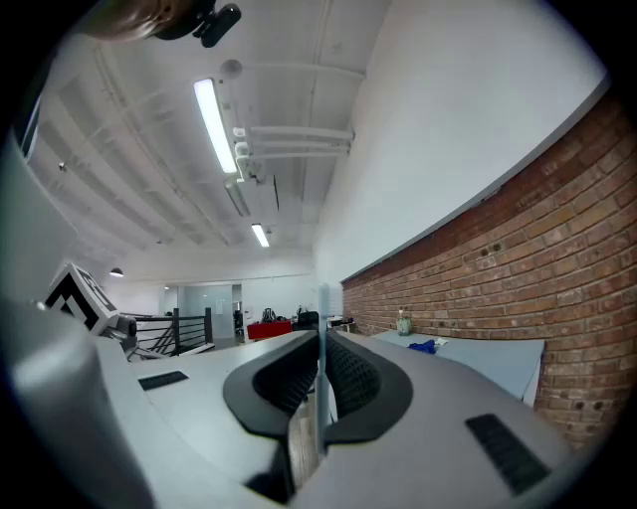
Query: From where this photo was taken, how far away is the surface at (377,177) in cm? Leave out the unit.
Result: 120
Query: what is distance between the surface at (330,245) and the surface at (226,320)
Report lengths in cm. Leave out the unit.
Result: 504
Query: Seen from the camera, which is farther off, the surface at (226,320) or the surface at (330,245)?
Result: surface at (226,320)
